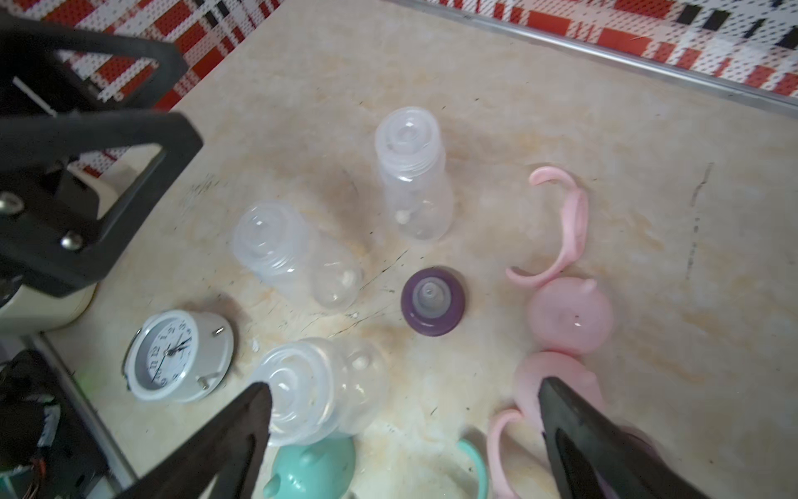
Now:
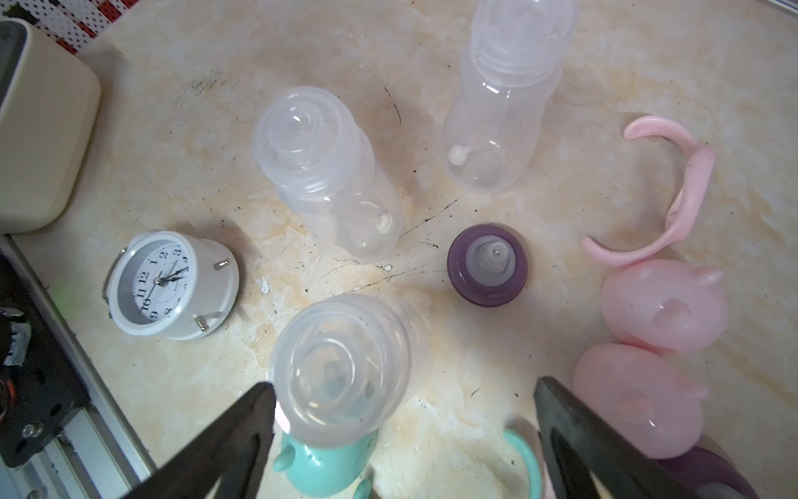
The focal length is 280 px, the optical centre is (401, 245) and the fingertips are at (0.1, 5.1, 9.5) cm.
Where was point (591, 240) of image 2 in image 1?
[511, 270]
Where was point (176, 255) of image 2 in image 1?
[182, 329]
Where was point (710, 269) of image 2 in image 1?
[588, 280]
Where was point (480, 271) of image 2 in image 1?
[423, 307]
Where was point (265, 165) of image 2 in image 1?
[240, 256]
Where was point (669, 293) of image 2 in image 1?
[563, 304]
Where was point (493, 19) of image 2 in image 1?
[388, 138]
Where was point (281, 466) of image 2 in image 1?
[269, 492]
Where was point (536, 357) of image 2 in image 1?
[480, 373]
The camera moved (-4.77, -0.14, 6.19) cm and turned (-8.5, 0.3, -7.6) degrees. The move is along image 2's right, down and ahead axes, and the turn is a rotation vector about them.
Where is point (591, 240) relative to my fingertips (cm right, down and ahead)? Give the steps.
Same point in image 1: (511, 270)
Lens distortion: small
Without the rotation = (511, 270) rotated by (8.5, -0.3, 7.6) degrees = (507, 243)
Shift in x = 507 − 591 = -84 px
Pixels from centre = 507 − 401 = 106 px
Depth = (focal length × move right − pixels from centre × move ahead) / shift = (280 × (-4.77) − 106 × 6.19) / (-84) = (-1335.6 − 656.14) / (-84) = -1991.74 / (-84) = 23.7 cm
Right of the camera = (x − centre x) × depth / focal length = (591 − 401) × 23.7 / 280 = 16.1 cm
Down from the camera = (y − centre y) × depth / focal length = (240 − 245) × 23.7 / 280 = -0.4 cm
From the fingertips = (right, down, depth) − fingertips = (16.1, -0.4, 23.7) − (0.1, 5.1, 9.5) = (16.0, -5.5, 14.2) cm
Between the fingers? no
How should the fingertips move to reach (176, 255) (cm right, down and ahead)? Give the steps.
Same point in image 1: (182, 329)
Lens distortion: small
Without the rotation = (182, 329) rotated by (8.5, -0.3, 7.6) degrees = (179, 257)
Shift in x = 179 − 176 = 3 px, too small to triangulate
Estimated depth ≈ 22.8 cm
Right of the camera = (x − centre x) × depth / focal length = (176 − 401) × 22.8 / 280 = -18.3 cm
Down from the camera = (y − centre y) × depth / focal length = (255 − 245) × 22.8 / 280 = 0.8 cm
From the fingertips = (right, down, depth) − fingertips = (-18.3, 0.8, 22.8) − (0.1, 5.1, 9.5) = (-18.4, -4.3, 13.3) cm
Between the fingers? no
